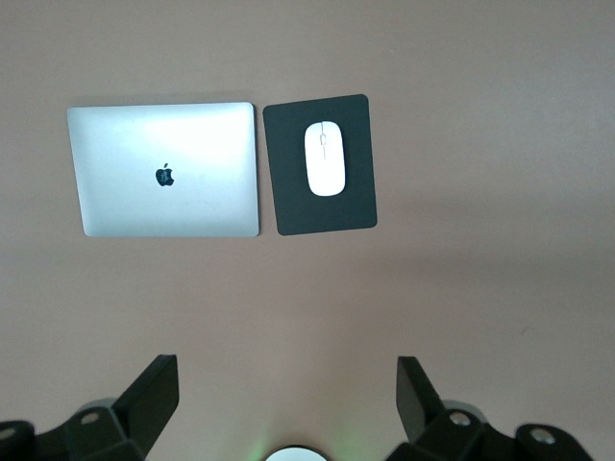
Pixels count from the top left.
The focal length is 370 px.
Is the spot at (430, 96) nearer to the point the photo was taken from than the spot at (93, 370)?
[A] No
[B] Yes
[B] Yes
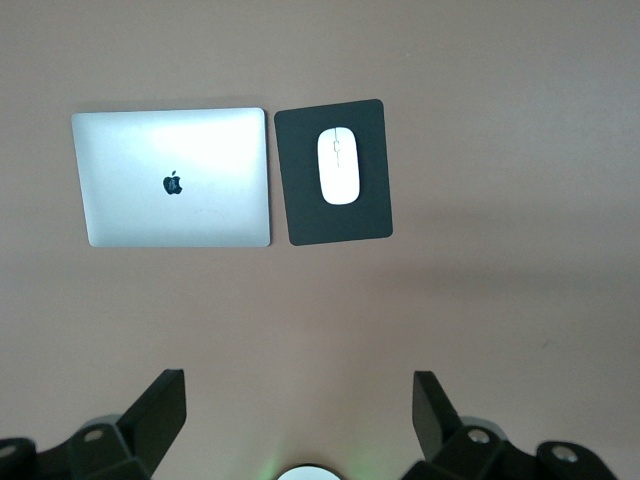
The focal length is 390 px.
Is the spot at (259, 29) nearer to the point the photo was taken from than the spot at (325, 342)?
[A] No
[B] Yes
[B] Yes
